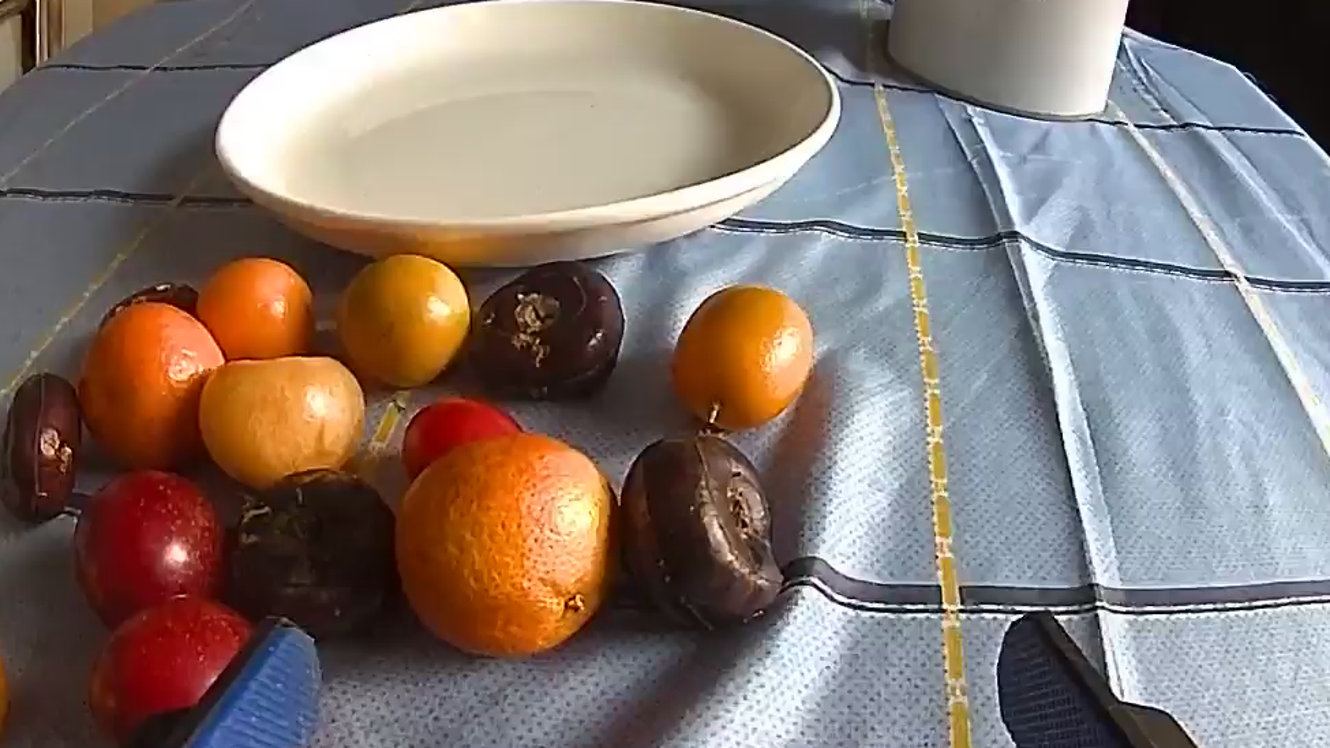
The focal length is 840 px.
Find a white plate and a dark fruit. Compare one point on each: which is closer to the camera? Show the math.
White plate: at (508, 130), depth: about 36.0 cm
Dark fruit: at (697, 505), depth: about 16.3 cm
Comparison: 16.3 < 36.0
Closer to the camera: dark fruit
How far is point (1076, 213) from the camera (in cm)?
33.3
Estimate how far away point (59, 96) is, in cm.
43.8
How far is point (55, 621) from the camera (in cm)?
16.8
